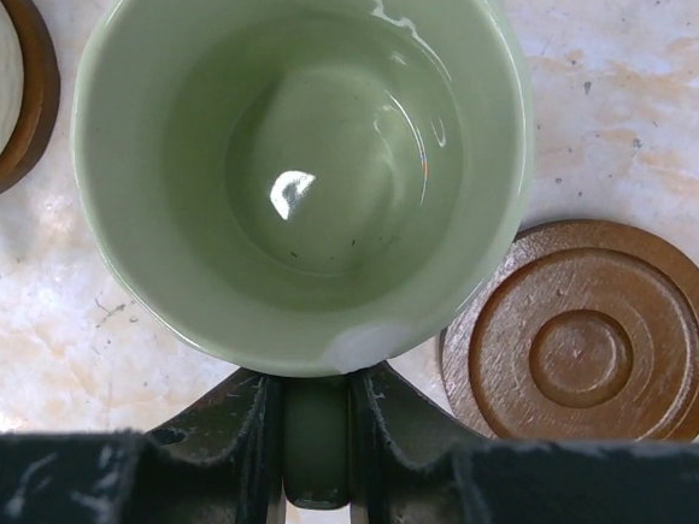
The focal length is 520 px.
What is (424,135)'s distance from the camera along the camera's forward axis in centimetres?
12.8

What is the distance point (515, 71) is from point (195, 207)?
0.08 m

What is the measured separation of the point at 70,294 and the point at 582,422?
0.22 metres

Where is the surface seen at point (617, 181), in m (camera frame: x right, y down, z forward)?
(0.106, -0.032, 0.207)

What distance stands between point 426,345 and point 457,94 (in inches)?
5.14

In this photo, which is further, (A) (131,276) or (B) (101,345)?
(B) (101,345)

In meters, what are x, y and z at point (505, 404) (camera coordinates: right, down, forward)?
(0.063, 0.058, 0.213)

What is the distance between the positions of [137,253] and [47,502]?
79mm

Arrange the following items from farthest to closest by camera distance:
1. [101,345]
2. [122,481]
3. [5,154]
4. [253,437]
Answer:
[101,345], [5,154], [253,437], [122,481]

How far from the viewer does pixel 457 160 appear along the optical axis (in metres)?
0.11

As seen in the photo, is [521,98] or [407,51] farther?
[407,51]

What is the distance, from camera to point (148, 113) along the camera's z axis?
108mm

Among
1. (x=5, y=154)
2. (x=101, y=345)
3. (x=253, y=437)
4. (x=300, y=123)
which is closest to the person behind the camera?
(x=253, y=437)

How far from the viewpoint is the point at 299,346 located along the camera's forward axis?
107mm

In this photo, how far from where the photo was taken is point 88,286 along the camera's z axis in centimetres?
22.6

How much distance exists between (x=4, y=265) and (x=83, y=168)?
0.551ft

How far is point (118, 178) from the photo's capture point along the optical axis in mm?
103

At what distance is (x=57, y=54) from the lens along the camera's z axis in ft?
0.70

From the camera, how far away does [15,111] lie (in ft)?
0.66

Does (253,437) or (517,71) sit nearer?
(253,437)

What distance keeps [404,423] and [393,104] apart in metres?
0.09

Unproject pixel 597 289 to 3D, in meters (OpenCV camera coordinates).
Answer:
(0.096, 0.011, 0.204)

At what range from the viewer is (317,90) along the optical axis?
0.14 metres
